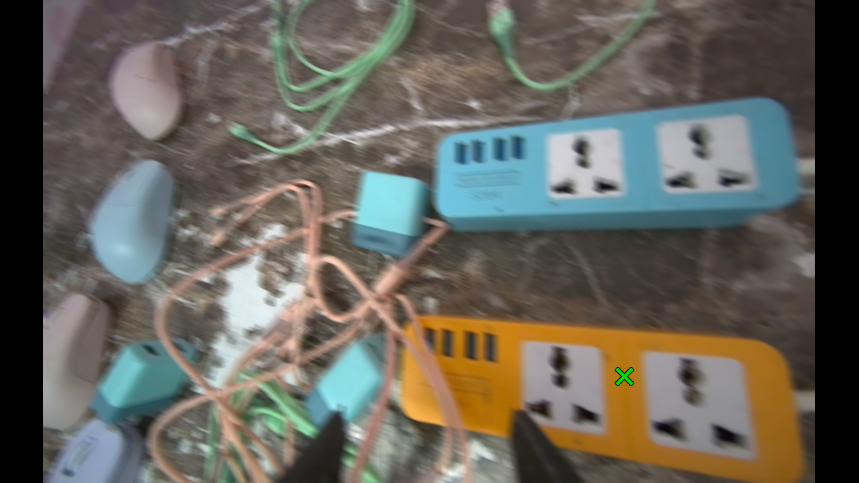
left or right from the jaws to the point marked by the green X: right
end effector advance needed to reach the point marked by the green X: 2 cm
